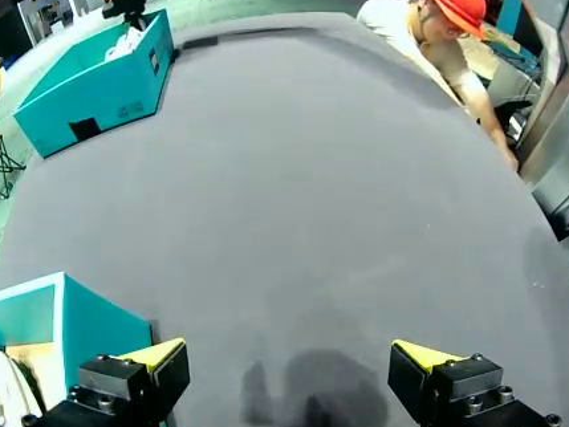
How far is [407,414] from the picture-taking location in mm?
199

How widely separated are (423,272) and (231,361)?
0.230 meters

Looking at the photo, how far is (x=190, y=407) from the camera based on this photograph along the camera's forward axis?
21.3 cm

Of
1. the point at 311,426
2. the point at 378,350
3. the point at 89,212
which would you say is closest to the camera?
the point at 311,426

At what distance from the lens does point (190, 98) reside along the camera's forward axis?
0.496 meters

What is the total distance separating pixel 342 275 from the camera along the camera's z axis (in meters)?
0.289

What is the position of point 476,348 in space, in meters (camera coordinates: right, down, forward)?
(0.213, 0.144, 0.230)

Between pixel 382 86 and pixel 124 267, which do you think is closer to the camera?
pixel 124 267

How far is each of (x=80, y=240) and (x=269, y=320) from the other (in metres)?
0.296

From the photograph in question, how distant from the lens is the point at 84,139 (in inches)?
17.94

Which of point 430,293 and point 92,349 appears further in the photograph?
point 430,293

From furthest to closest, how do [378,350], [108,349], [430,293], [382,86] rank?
[382,86] > [430,293] > [378,350] > [108,349]

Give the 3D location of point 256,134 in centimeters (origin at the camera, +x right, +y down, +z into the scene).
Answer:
(-4.4, -12.2, 42.1)

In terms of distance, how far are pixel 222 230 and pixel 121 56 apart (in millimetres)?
353

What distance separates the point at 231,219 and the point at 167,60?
519 mm

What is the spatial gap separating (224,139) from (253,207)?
5.54 inches

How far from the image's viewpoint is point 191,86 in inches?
20.67

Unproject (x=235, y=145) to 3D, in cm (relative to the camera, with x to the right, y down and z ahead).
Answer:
(-7.4, -10.3, 40.8)

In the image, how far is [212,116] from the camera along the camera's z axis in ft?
1.496

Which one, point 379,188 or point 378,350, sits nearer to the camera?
point 378,350

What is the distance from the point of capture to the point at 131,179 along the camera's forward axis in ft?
1.252

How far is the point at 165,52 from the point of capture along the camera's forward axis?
1.821 feet

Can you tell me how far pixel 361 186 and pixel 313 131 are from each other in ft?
0.404
